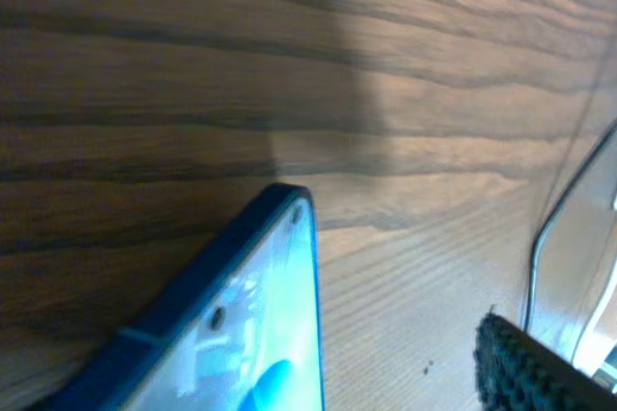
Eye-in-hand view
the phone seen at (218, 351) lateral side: left
